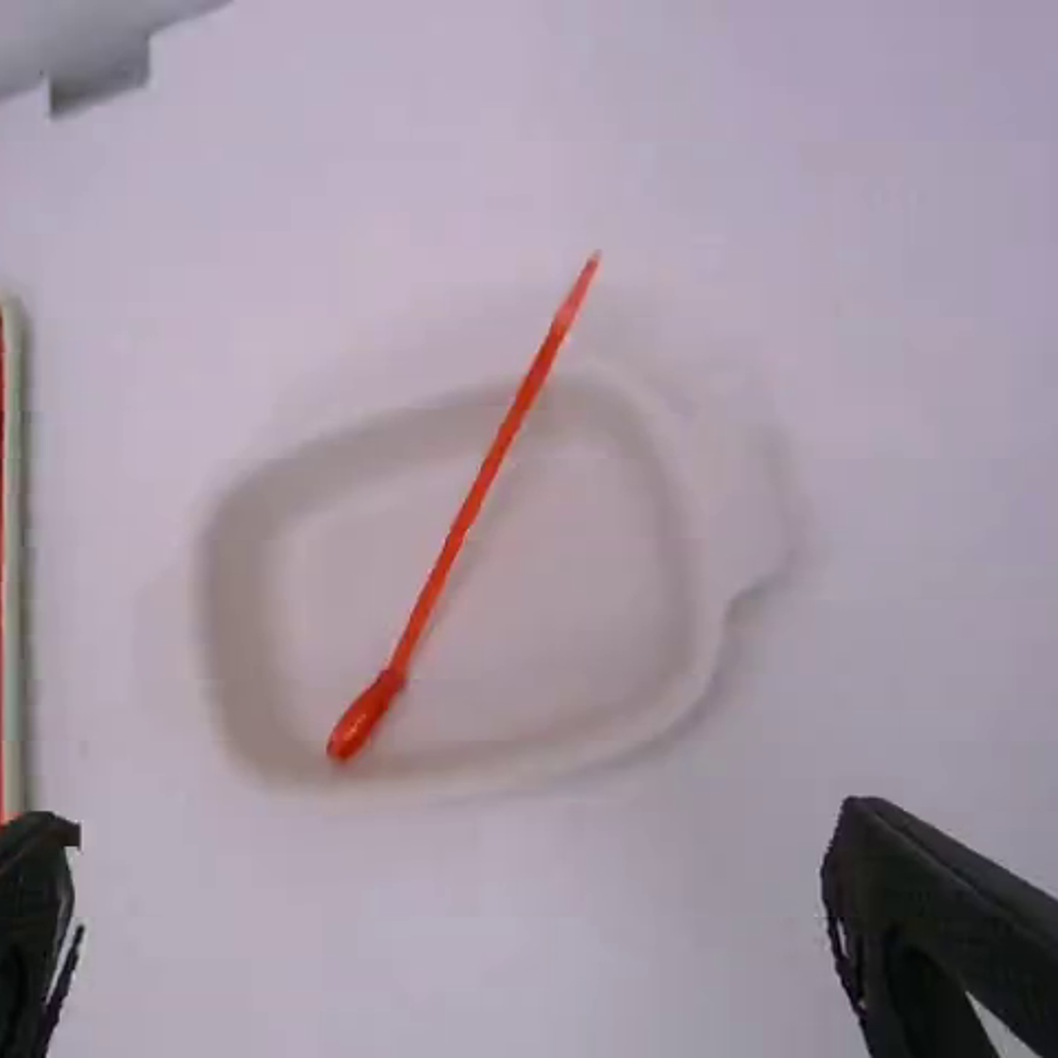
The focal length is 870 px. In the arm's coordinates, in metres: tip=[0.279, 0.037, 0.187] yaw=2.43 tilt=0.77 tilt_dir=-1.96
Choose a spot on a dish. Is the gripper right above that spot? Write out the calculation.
Dish: at (721, 532)
Going straight down, the gripper lands at: (648, 799)
Gap right in the picture ≈ 0.033 m
Gap up in the picture ≈ 0.085 m
Picture right, in the arm's axes = (cos(yaw), sin(yaw)) = (cos(2.43), sin(2.43)) = (-0.757, 0.653)
Picture up, in the arm's axes = (-sin(yaw), cos(yaw)) = (-0.653, -0.757)
Move = gap right × picture right + gap up × picture up = 0.033 × (-0.757, 0.653) + 0.085 × (-0.653, -0.757) = (-0.080, -0.043) m
Target = tip + move = (0.279, 0.037) + (-0.080, -0.043) = (0.199, -0.006) m
Distance to move = √((-0.080)² + (-0.043)²) = 0.091 m
Lined up (within 0.02 m)? 0.091 ≥ 0.02, so no
